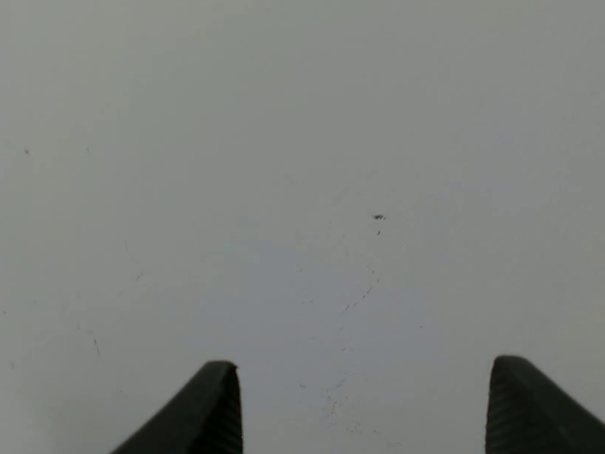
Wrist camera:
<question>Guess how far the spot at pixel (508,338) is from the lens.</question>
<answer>Roughly 30.6 cm.</answer>
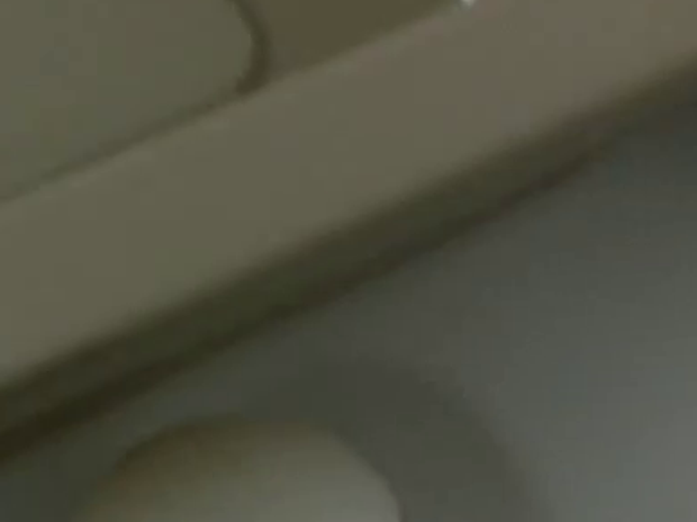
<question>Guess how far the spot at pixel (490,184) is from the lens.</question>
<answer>Roughly 13.6 cm.</answer>
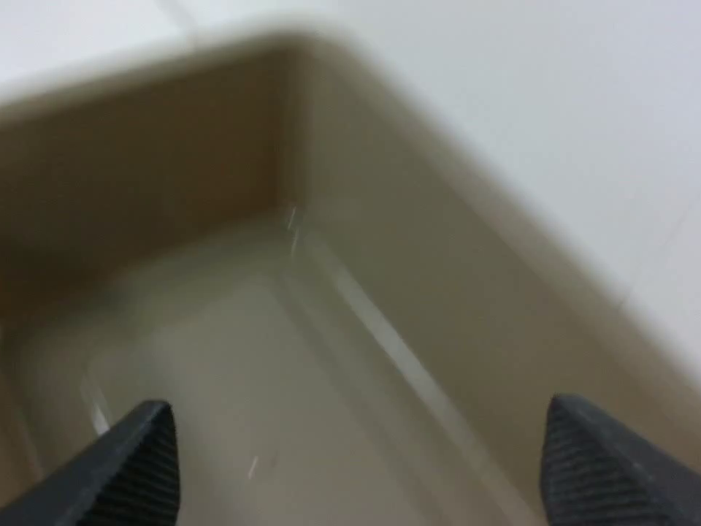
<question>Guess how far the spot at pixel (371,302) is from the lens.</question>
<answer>Roughly 34.8 cm.</answer>
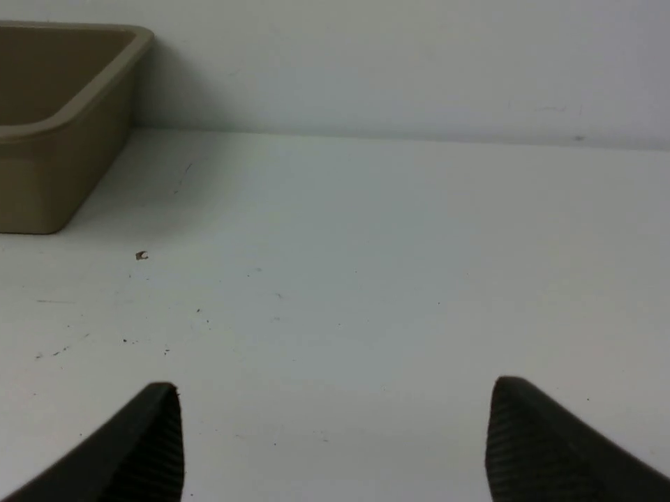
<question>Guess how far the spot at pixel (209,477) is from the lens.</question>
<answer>Roughly 28.3 cm.</answer>
